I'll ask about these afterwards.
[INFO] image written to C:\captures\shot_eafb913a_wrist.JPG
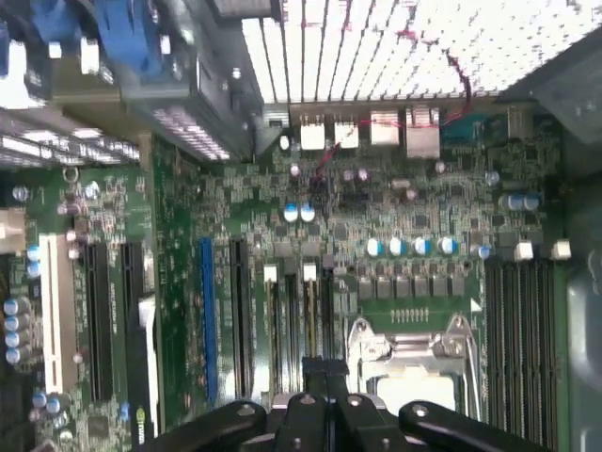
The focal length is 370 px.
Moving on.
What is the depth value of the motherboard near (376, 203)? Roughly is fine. Approximately 0.21 m
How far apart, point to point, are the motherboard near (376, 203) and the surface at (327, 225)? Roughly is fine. Approximately 0.03 m
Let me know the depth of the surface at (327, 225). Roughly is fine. Approximately 0.21 m
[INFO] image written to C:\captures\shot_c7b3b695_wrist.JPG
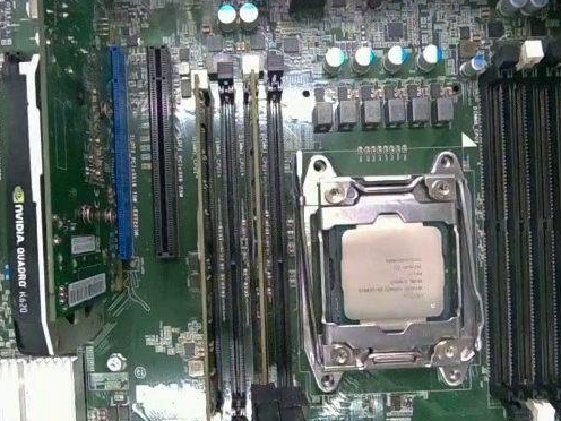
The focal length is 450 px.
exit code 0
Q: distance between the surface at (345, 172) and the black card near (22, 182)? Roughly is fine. Approximately 0.13 m
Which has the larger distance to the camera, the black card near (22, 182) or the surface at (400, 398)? The surface at (400, 398)
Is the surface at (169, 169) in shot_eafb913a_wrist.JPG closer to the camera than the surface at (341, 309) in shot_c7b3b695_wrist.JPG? Yes
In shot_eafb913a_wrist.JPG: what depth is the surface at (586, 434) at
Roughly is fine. Approximately 0.20 m
